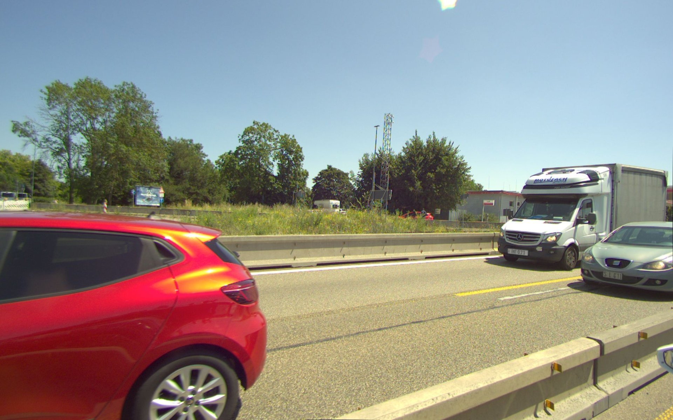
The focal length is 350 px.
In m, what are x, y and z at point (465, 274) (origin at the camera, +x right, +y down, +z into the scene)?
(3.04, 1.44, 8.29)

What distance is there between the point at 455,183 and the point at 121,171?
5087 centimetres

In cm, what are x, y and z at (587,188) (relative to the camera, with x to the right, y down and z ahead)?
(756, -71, 1050)

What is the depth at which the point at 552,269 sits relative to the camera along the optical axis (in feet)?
31.0

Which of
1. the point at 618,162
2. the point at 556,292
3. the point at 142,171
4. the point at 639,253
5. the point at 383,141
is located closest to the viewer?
the point at 556,292

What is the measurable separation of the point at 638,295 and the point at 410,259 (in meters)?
5.19

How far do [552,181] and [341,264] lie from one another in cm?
755

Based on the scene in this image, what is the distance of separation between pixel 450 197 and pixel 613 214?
2505 centimetres

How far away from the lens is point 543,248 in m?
10.2

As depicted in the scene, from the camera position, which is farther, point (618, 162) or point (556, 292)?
point (618, 162)

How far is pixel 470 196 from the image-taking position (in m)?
50.7

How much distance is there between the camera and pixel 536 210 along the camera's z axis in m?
12.4

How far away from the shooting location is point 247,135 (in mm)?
56990

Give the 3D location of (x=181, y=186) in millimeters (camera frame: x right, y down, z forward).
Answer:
(-28126, -4463, 61636)

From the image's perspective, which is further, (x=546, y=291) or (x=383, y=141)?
(x=383, y=141)

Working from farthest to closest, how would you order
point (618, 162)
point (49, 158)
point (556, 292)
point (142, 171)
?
1. point (142, 171)
2. point (49, 158)
3. point (618, 162)
4. point (556, 292)

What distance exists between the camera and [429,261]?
395 inches

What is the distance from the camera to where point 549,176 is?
37.7 ft

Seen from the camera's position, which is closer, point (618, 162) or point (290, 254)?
point (290, 254)

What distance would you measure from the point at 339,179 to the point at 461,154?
126ft

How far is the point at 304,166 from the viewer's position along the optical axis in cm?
5887

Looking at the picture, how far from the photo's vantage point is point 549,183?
443 inches

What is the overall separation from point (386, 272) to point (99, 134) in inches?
2147
